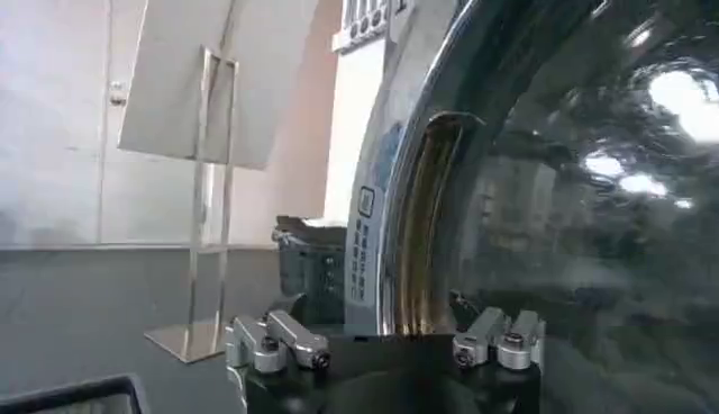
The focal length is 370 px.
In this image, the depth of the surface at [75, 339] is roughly 1.27 metres.
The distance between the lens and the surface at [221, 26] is 1.25 metres.
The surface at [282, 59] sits 1.45 metres from the camera.
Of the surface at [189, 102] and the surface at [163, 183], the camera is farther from the surface at [163, 183].
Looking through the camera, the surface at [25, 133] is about 2.45 metres away.
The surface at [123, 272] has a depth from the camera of 2.17 metres.
